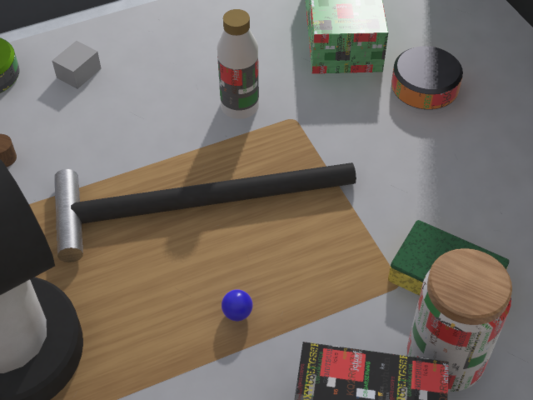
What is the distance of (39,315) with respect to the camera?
2.645 feet

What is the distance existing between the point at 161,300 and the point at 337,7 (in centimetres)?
44.1

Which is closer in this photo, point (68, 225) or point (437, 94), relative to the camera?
point (68, 225)

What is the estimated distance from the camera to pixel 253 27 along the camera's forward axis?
3.801 feet

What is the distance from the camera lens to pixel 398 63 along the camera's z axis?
3.487ft

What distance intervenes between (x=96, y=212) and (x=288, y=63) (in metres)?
0.337

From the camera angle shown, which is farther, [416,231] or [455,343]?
[416,231]

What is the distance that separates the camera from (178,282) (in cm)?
90.7

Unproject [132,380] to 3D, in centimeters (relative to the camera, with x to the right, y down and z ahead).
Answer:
(-13.1, 17.6, 83.8)

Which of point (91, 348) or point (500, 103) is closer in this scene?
point (91, 348)

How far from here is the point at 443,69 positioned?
3.465ft

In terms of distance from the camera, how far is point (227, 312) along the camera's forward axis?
86.0cm

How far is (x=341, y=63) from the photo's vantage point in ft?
3.575

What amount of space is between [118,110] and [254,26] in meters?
0.229

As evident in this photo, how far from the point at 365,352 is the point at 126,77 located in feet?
1.696

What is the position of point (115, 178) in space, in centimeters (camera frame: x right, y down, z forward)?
(-17.5, -2.5, 99.6)

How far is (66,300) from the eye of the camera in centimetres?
85.4
